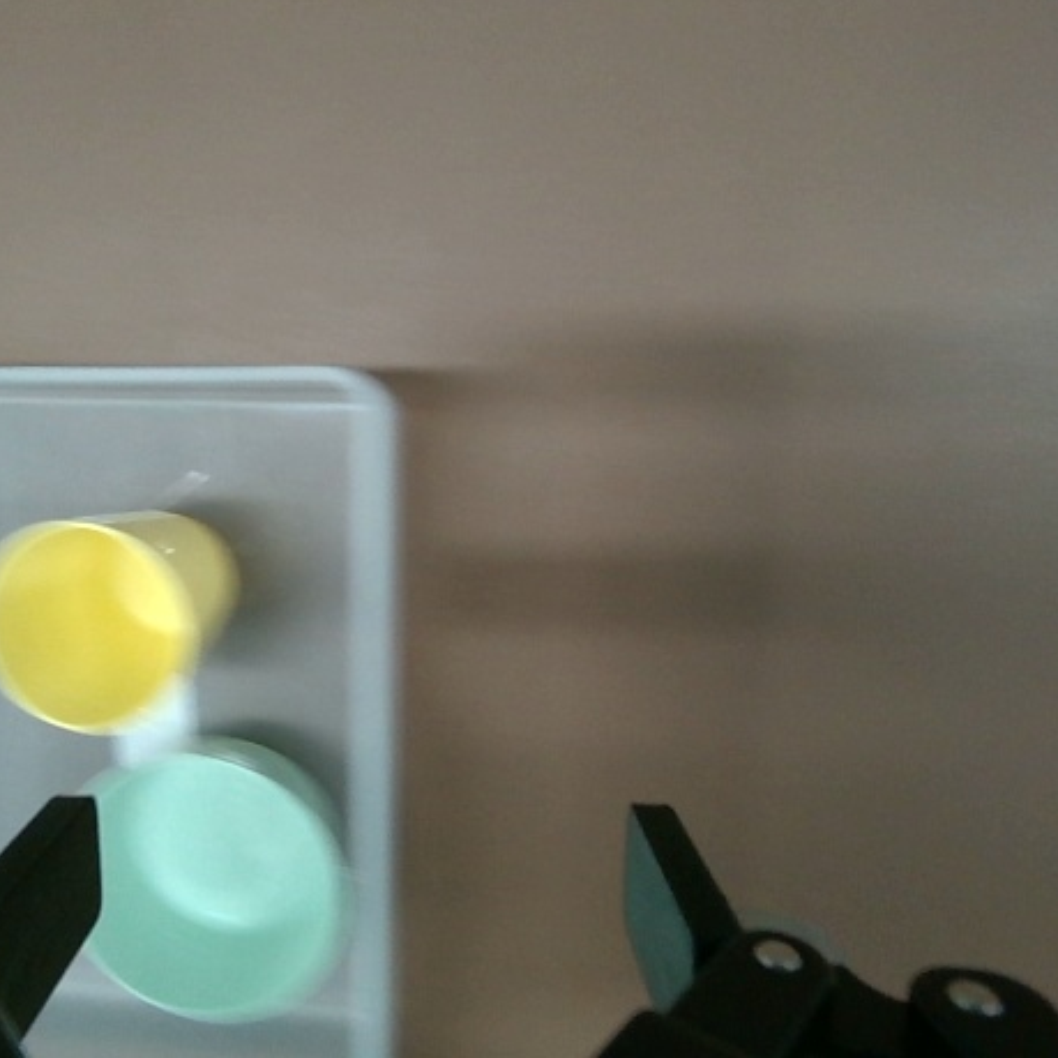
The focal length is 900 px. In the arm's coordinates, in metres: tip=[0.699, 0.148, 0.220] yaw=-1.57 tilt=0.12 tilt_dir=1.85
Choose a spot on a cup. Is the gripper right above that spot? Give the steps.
Cup: at (93, 621)
Spot straight below the gripper: (455, 598)
Error right in the picture ≈ -0.136 m
Error up in the picture ≈ 0.002 m
Picture right, in the arm's axes = (cos(yaw), sin(yaw)) = (cos(-1.57), sin(-1.57)) = (0.001, -1.000)
Picture up, in the arm's axes = (-sin(yaw), cos(yaw)) = (1.000, 0.001)
Move = error right · picture right + error up · picture up = -0.136 · (0.001, -1.000) + 0.002 · (1.000, 0.001) = (0.002, 0.136) m
Goal = tip + move = (0.699, 0.148) + (0.002, 0.136) = (0.701, 0.284) m
Distance to move = √(0.002² + 0.136²) = 0.136 m
Lined up (within 0.02 m)? 0.136 ≥ 0.02, so no
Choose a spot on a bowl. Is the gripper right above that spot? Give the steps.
Bowl: at (220, 874)
Spot straight below the gripper: (455, 598)
Error right in the picture ≈ -0.109 m
Error up in the picture ≈ -0.129 m
Picture right, in the arm's axes = (cos(yaw), sin(yaw)) = (cos(-1.57), sin(-1.57)) = (0.001, -1.000)
Picture up, in the arm's axes = (-sin(yaw), cos(yaw)) = (1.000, 0.001)
Move = error right · picture right + error up · picture up = -0.109 · (0.001, -1.000) + (-0.129) · (1.000, 0.001) = (-0.129, 0.109) m
Goal = tip + move = (0.699, 0.148) + (-0.129, 0.109) = (0.570, 0.257) m
Distance to move = √((-0.129)² + 0.109²) = 0.169 m
Lined up (within 0.02 m)? 0.169 ≥ 0.02, so no
